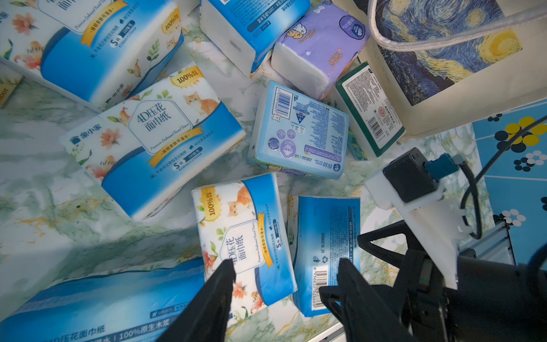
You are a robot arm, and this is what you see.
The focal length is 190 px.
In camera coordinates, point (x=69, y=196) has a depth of 20.0 cm.
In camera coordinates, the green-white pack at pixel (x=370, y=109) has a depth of 32.2 cm.
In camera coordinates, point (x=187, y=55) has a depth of 26.6 cm.
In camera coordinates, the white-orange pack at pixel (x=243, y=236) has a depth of 20.2 cm.
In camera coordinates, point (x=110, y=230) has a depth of 21.0 cm.
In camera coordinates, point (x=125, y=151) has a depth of 16.8 cm.
